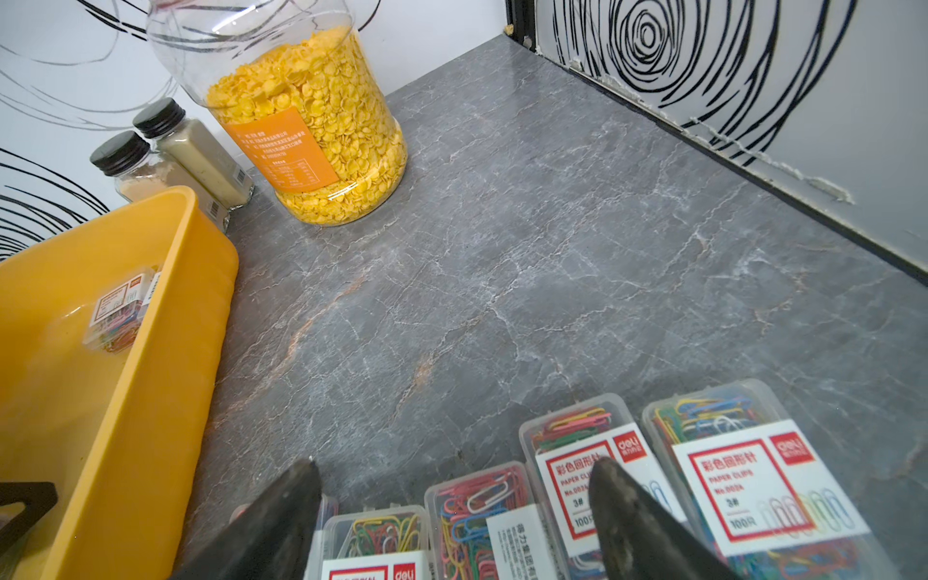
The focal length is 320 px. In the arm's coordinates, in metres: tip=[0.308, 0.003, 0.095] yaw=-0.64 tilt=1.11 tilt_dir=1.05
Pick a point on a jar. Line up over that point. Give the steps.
Jar: at (311, 135)
Where the gripper would land: (491, 500)
Gap right in the picture ≈ -0.111 m
Gap up in the picture ≈ 0.214 m
Picture right, in the arm's axes = (cos(yaw), sin(yaw)) = (cos(-0.64), sin(-0.64)) = (0.802, -0.597)
Picture up, in the arm's axes = (-sin(yaw), cos(yaw)) = (0.597, 0.802)
Move = gap right × picture right + gap up × picture up = -0.111 × (0.802, -0.597) + 0.214 × (0.597, 0.802) = (0.039, 0.238) m
Goal = tip + move = (0.308, 0.003) + (0.039, 0.238) = (0.347, 0.241) m
Distance to move = √(0.039² + 0.238²) = 0.241 m
Lined up already (within 0.02 m)? 0.241 ≥ 0.02, so no
